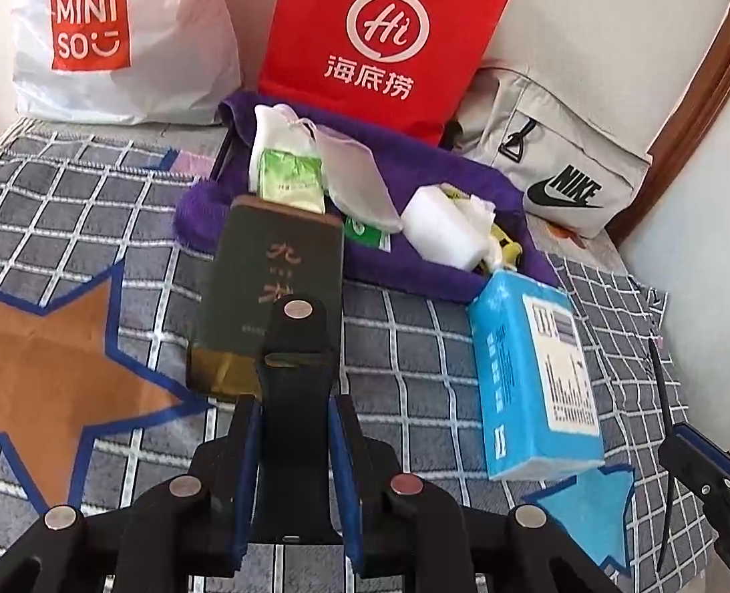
- the depth at pixel (127, 207)?
1. 49.0 cm
2. 28.9 cm
- 2. 28.9 cm
- Is the red bag at (383, 20) nearer to the camera than the white bag at (111, 20), or the other way round?
1. the red bag
2. the white bag
- 2. the white bag
- Tell me the distance from the camera to the buckle strap at (296, 374).
1. 22.2 cm
2. 12.9 cm
- 2. 12.9 cm
- what depth is pixel (269, 421) at
1. 23.5 cm
2. 46.4 cm
3. 11.9 cm
- 3. 11.9 cm
- For my depth test, please say which of pixel (58, 170) and pixel (588, 347) is the farther object.
1. pixel (58, 170)
2. pixel (588, 347)
- 2. pixel (588, 347)
- Estimate the camera's range to pixel (237, 159).
1. 70.3 cm
2. 36.0 cm
- 2. 36.0 cm
- How far is pixel (73, 31) from me, looking through this camera?
1. 48.8 cm
2. 23.2 cm
- 2. 23.2 cm
- Find out if pixel (354, 360) is farther than 50 cm from the camera
1. No
2. Yes
- 1. No
